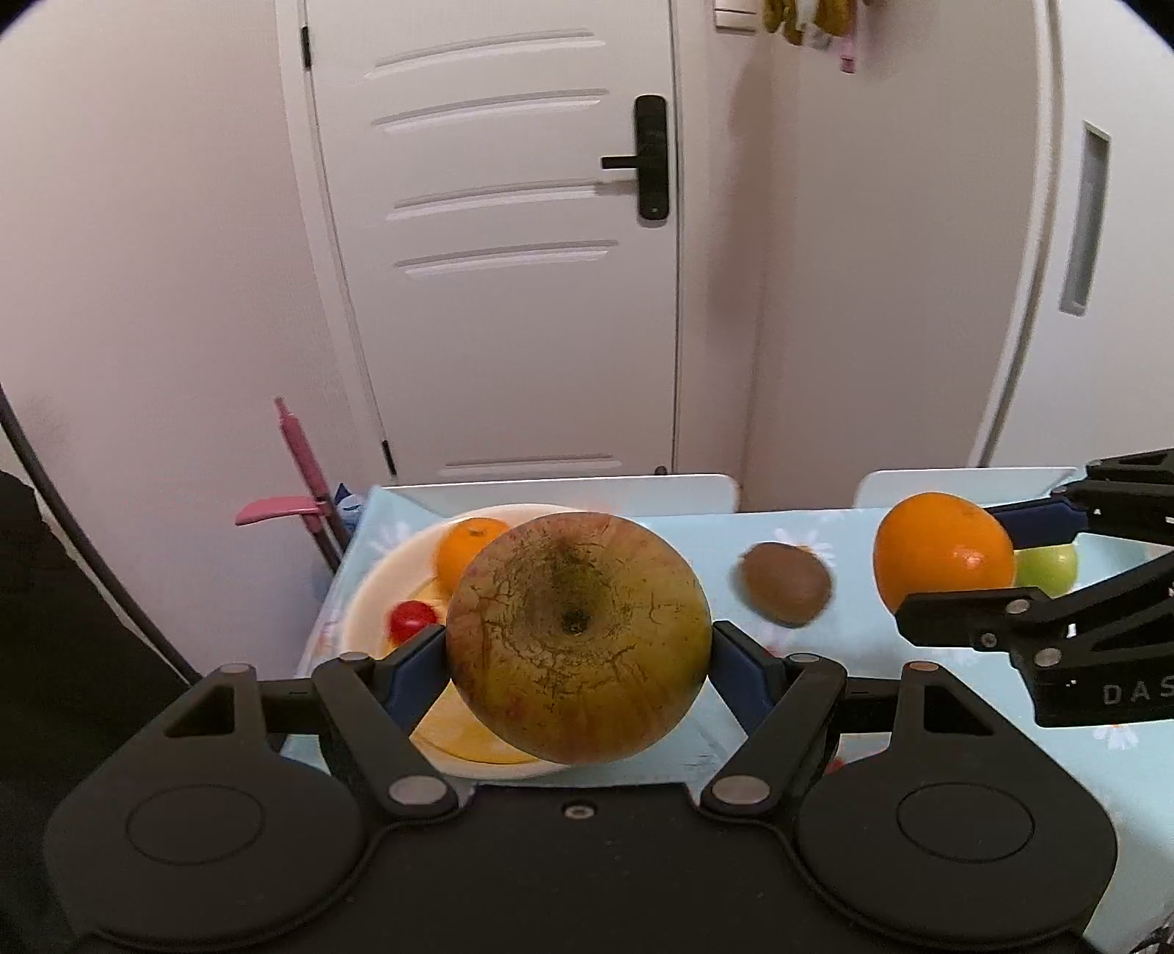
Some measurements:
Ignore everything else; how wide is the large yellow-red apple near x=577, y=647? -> 0.065 metres
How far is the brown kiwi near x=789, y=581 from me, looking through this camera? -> 0.321 metres
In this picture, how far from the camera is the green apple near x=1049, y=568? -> 0.293 metres
